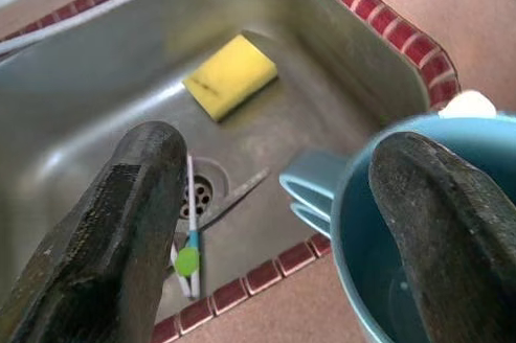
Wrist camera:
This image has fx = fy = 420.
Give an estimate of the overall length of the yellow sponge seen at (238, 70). 0.093 m
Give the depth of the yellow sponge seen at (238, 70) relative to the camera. 0.492 m
